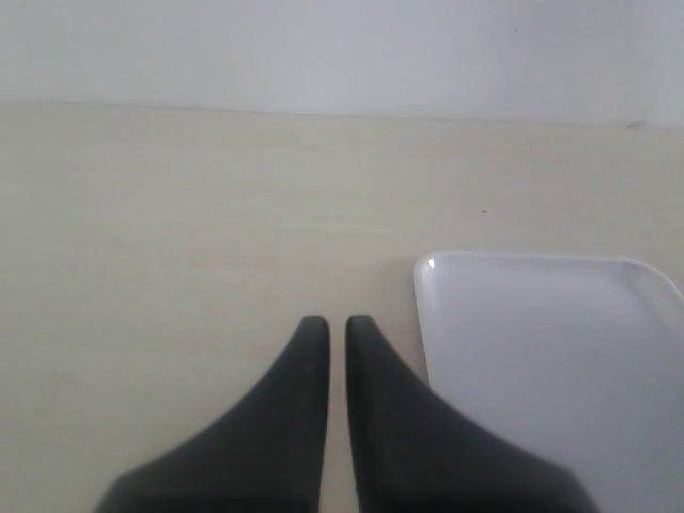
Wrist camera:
Camera distance of the surface at (189, 313)? Use inches. -> 14.6
what is the distance from camera to the surface at (363, 34) minus the distance to the surface at (450, 350)
Use inches. -> 7.7
the depth at the surface at (135, 210)? Use inches. -> 18.3
please estimate depth for the surface at (150, 440)
Use inches. -> 11.6
